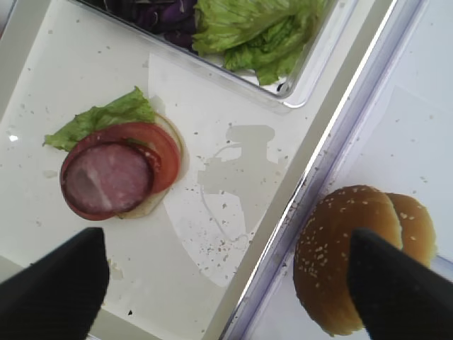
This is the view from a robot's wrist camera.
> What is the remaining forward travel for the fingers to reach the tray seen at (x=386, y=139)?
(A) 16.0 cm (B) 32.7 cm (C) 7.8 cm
A
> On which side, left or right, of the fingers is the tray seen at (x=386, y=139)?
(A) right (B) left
A
